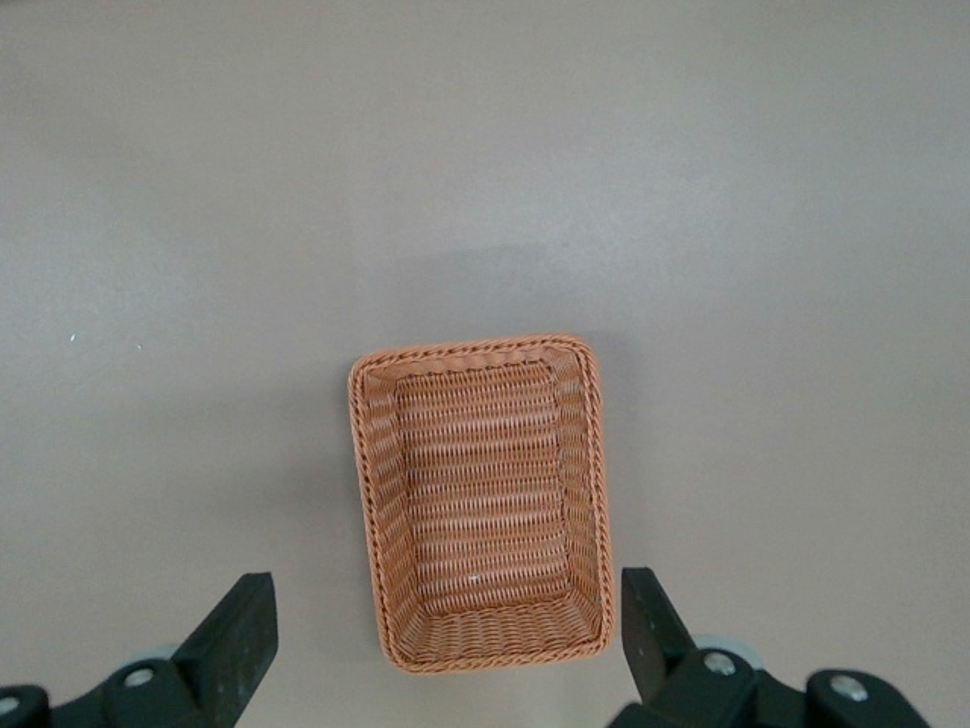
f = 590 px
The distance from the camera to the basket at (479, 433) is 63.3 cm.
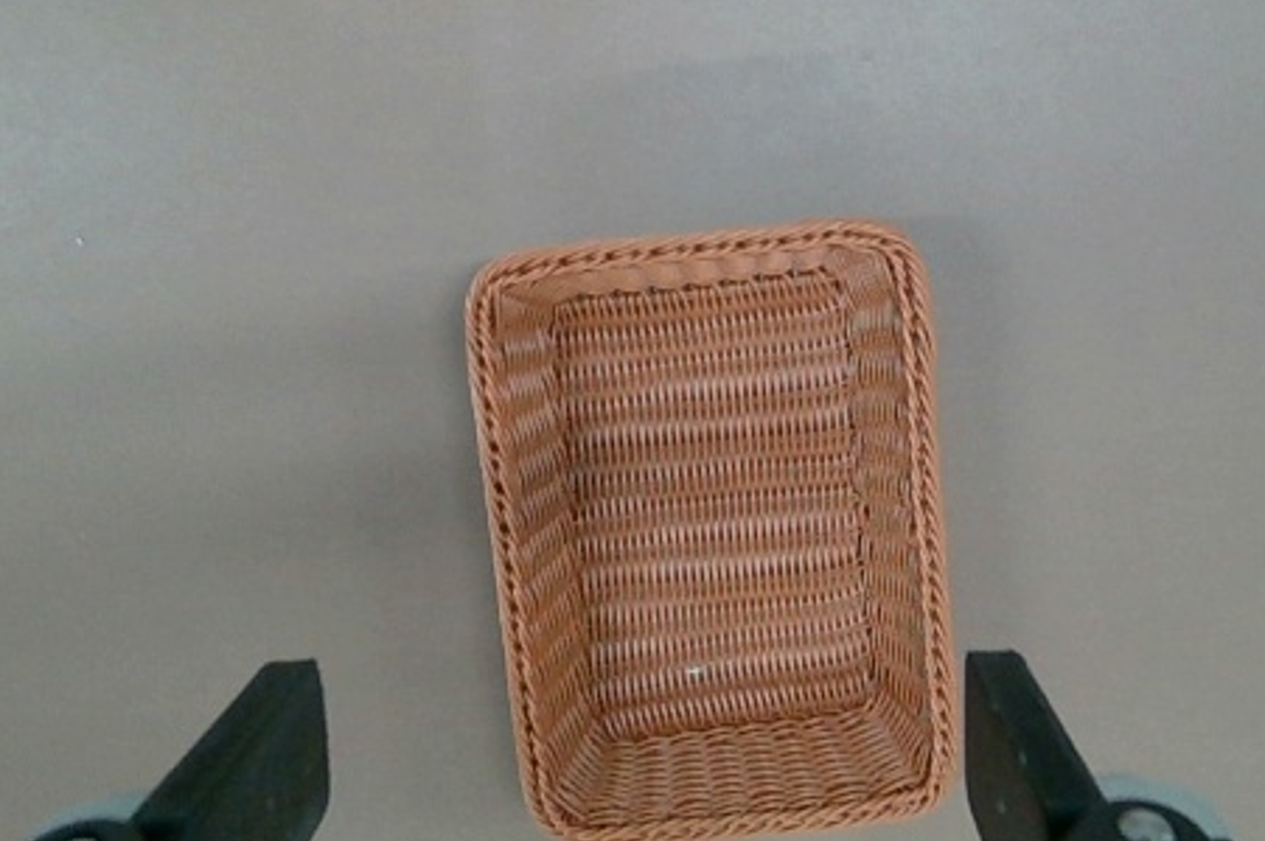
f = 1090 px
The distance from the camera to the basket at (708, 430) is 63.6 cm.
